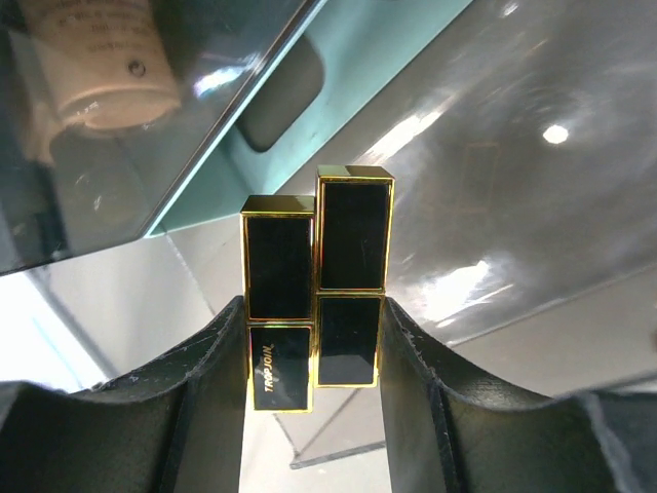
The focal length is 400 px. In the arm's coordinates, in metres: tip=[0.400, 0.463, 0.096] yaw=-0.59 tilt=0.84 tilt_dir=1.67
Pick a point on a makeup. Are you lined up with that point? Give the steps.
Makeup: at (354, 194)
Spot straight below the gripper: (318, 304)
Gap right in the picture ~ 0.019 m
Gap up in the picture ~ 0.043 m
Picture right, in the arm's axes = (cos(yaw), sin(yaw)) = (cos(-0.59), sin(-0.59)) = (0.831, -0.556)
Picture up, in the arm's axes = (-sin(yaw), cos(yaw)) = (0.556, 0.831)
Move = gap right * picture right + gap up * picture up = 0.019 * (0.831, -0.556) + 0.043 * (0.556, 0.831) = (0.040, 0.025) m
Target = tip + move = (0.400, 0.463) + (0.040, 0.025) = (0.440, 0.488) m
Length of the move = sqrt(0.040**2 + 0.025**2) = 0.047 m
Lined up (within 0.02 m)? 0.047 >= 0.02, so no
